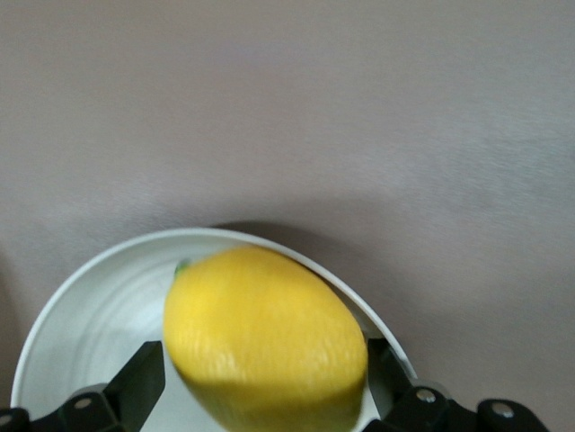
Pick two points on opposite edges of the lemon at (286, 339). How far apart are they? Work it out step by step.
True size ~ 7.4 cm
Edge pixels: (164, 339), (363, 339)
Size in pixels = 363 - 164 = 199 px
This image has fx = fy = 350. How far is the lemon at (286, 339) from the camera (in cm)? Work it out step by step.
Distance from the camera = focal length * true size / size in pixels = 350 * 7.4 / 199 = 13.0 cm
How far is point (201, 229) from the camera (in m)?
0.154
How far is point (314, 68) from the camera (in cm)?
15.8
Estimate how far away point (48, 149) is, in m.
0.187
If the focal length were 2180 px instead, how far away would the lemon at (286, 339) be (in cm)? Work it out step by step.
Distance from the camera = focal length * true size / size in pixels = 2180 * 7.4 / 199 = 81.1 cm
